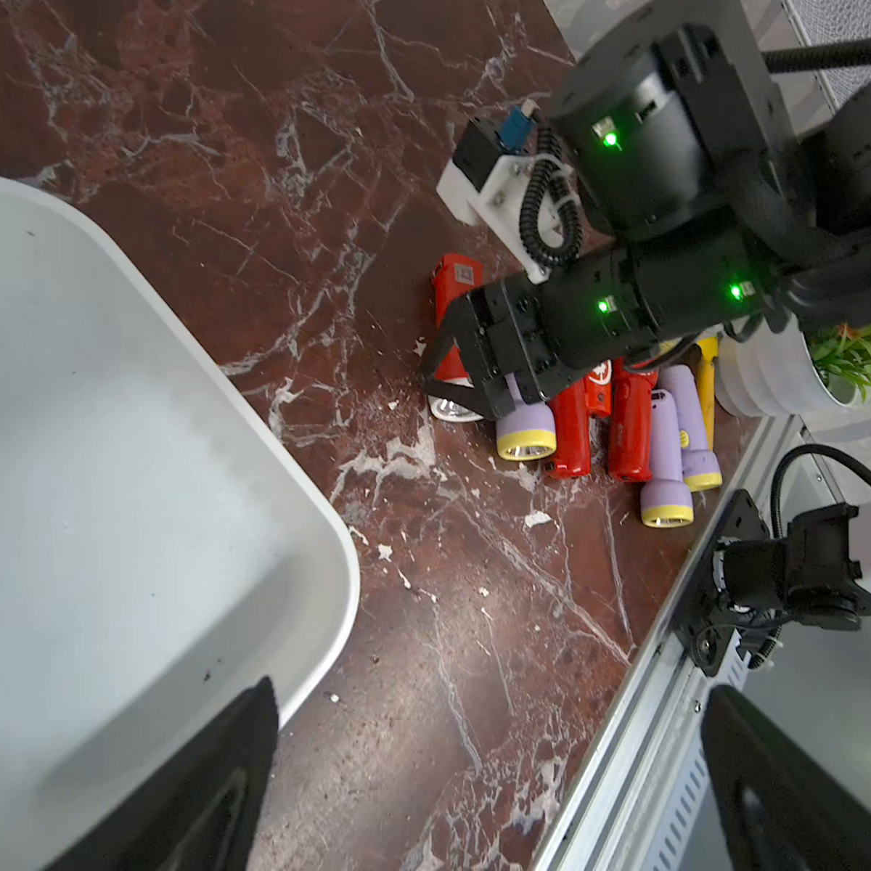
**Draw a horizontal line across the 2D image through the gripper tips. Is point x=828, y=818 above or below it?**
Below

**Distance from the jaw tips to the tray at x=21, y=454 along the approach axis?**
14 cm

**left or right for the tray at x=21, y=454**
Left

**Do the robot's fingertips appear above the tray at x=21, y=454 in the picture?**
No

